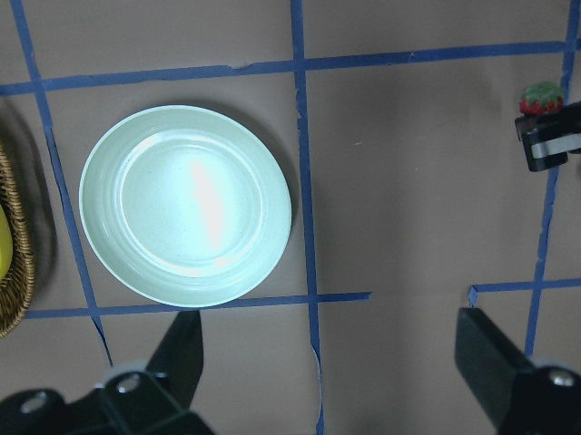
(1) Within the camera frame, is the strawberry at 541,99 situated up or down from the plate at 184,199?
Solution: up
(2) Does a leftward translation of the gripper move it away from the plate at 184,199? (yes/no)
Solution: no
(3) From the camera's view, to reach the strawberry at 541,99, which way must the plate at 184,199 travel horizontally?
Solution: right
